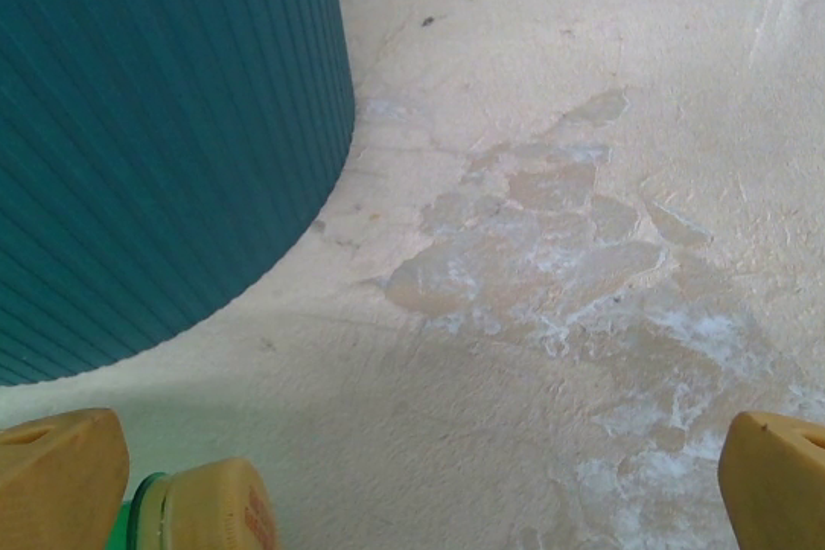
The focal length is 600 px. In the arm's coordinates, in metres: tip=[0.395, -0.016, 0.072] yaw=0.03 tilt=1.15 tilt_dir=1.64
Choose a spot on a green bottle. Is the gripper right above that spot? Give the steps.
Green bottle: pixel (194, 524)
Going straight down, the gripper lands at: (446, 527)
Error right in the picture ≈ -0.042 m
Error up in the picture ≈ -0.009 m
Picture right, in the arm's axes = (cos(yaw), sin(yaw)) = (cos(0.03), sin(0.03)) = (1.000, 0.030)
Picture up, in the arm's axes = (-sin(yaw), cos(yaw)) = (-0.030, 1.000)
Move = error right × picture right + error up × picture up = -0.042 × (1.000, 0.030) + (-0.009) × (-0.030, 1.000) = (-0.042, -0.010) m
New position = tip + move = (0.395, -0.016) + (-0.042, -0.010) = (0.353, -0.026) m
Length of the move = √((-0.042)² + (-0.010)²) = 0.043 m
Lined up (within 0.02 m)? 0.043 ≥ 0.02, so no
